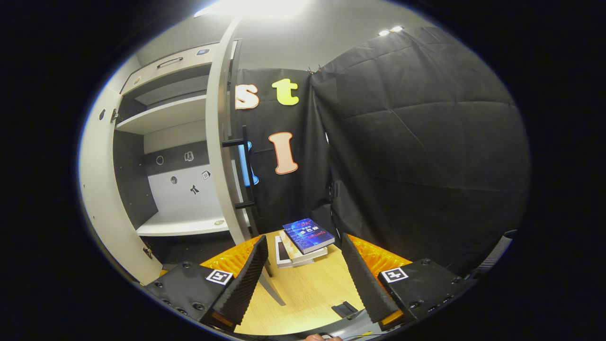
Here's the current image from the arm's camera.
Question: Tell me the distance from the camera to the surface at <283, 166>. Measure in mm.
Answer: I'd estimate 1009 millimeters.

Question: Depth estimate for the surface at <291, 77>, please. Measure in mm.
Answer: Maybe 993 millimeters.

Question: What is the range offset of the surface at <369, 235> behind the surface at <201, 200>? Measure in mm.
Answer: It's 355 millimeters farther away.

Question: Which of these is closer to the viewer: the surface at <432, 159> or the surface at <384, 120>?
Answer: The surface at <432, 159> is the nearer one.

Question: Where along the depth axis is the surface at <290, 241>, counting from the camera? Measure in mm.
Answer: The surface at <290, 241> sits about 660 millimeters away.

